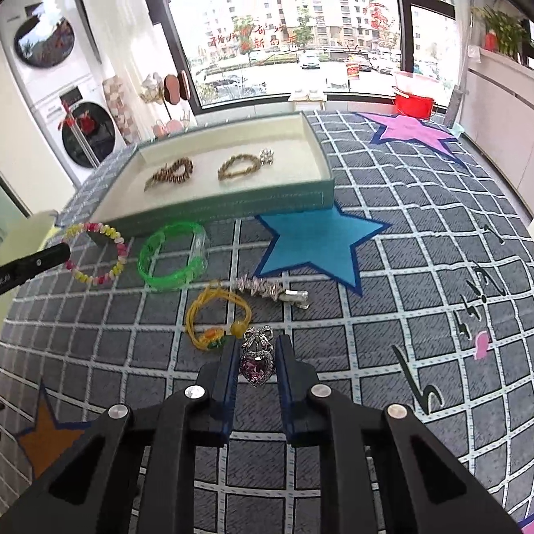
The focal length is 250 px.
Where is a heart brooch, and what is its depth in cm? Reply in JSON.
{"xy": [257, 363], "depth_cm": 11.9}
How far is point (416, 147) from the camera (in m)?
0.287
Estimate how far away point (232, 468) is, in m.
0.127
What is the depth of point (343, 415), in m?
0.061
